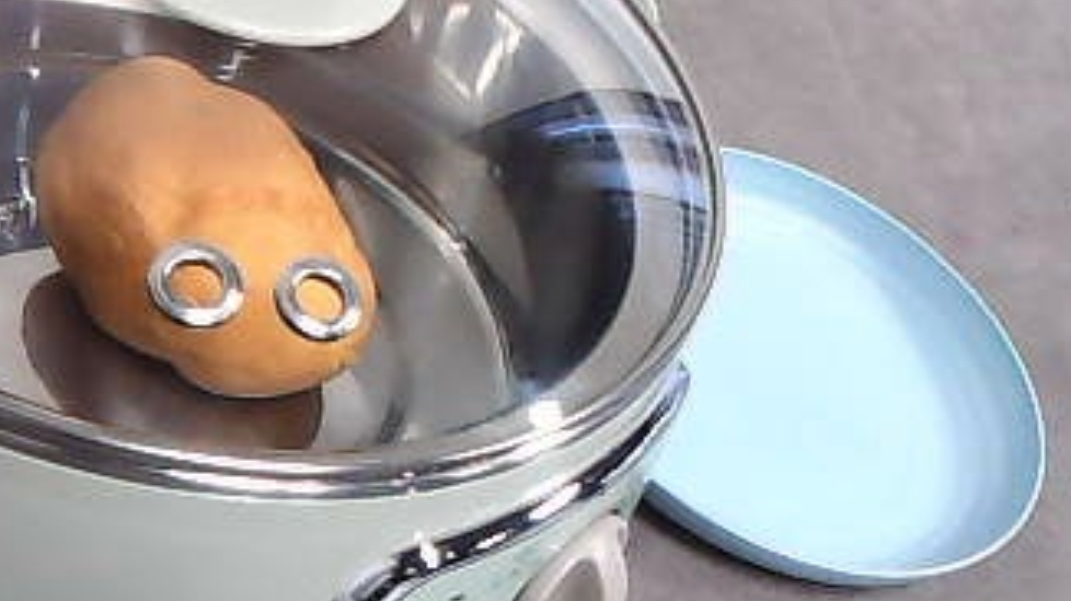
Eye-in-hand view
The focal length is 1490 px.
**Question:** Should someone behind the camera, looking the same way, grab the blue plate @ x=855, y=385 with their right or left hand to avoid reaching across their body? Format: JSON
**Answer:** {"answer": "right"}

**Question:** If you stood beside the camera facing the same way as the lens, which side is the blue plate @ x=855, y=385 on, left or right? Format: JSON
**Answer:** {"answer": "right"}

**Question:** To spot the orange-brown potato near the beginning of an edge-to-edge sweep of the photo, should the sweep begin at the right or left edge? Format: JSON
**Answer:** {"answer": "left"}

